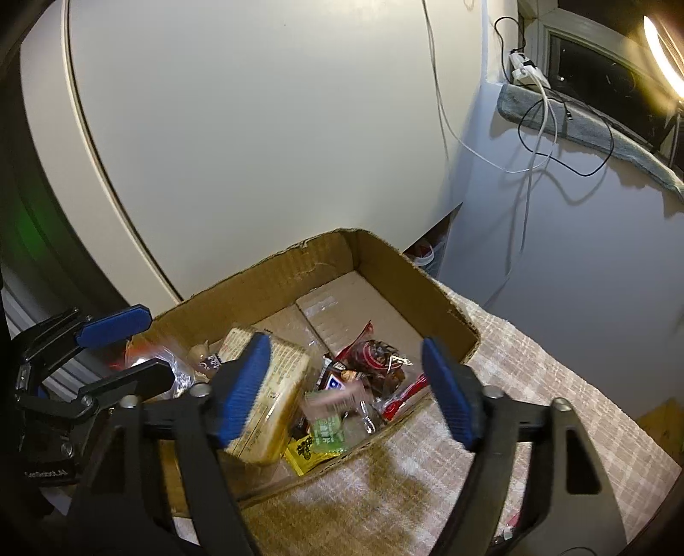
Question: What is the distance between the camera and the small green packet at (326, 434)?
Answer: Approx. 15.7 cm

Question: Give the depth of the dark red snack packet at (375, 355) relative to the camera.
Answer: Approx. 18.5 cm

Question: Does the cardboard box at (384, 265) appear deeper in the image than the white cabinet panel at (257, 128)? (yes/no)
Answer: Yes

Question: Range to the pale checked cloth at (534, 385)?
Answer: Approx. 18.1 cm

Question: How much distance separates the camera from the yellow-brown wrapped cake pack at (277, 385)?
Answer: Approx. 16.9 cm

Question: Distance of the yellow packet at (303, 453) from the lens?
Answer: Approx. 15.6 cm

